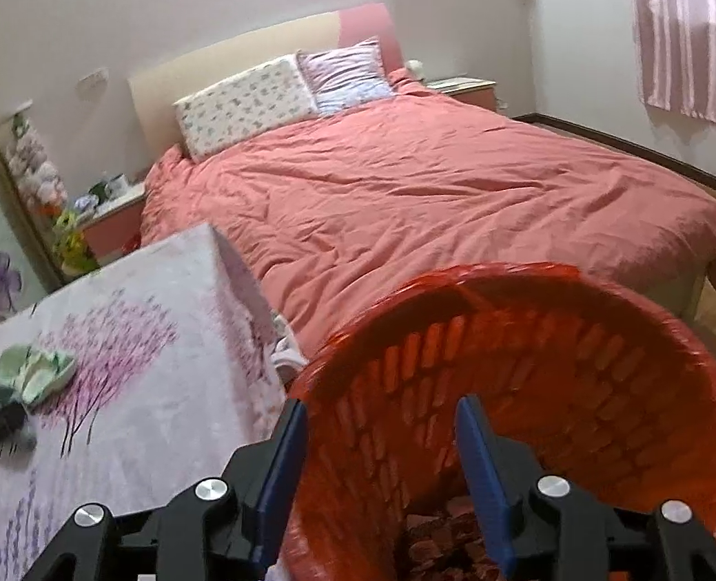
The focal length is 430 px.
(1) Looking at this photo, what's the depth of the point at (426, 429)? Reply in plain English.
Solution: 34.9 cm.
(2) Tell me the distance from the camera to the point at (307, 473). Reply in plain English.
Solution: Depth: 22.6 cm.
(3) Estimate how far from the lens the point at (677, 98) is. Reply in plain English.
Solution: Roughly 156.4 cm.
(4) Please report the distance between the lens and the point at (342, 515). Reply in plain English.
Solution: I'd estimate 24.9 cm.
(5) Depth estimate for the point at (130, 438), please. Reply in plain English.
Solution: The depth is 23.1 cm.
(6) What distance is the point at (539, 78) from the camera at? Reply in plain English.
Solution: 252.0 cm or so.
